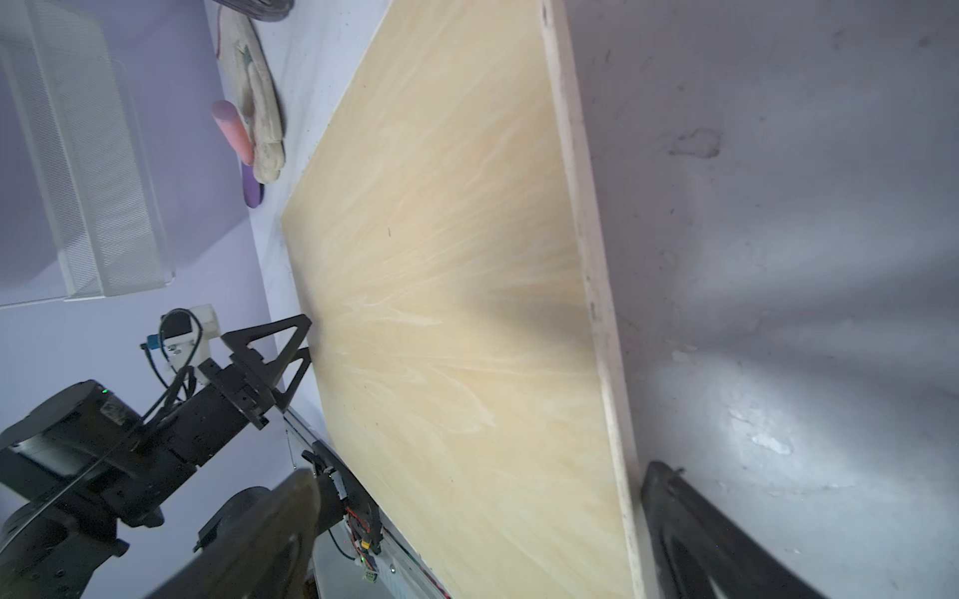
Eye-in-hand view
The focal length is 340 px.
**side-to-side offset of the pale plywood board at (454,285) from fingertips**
left: 0.9cm

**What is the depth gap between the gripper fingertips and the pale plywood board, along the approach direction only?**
6.9cm

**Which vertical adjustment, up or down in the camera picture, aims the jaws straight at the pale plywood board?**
up

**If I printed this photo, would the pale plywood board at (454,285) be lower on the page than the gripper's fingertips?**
no

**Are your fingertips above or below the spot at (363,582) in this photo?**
above

